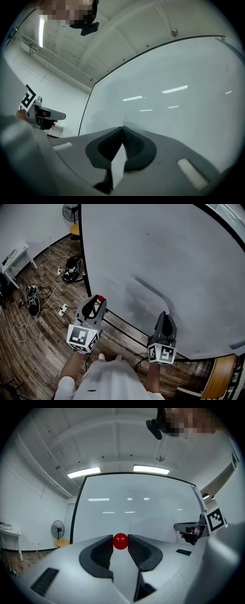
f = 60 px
Going straight from pixel (150,86) to the sheet at pixel (111,121) covers 18.1 centimeters.
In camera coordinates, the sheet at pixel (111,121) has a depth of 20.5 centimeters.
The scene depth at pixel (145,50) is 174.3 centimeters.
The camera is separated from pixel (121,70) by 32.3 centimeters.
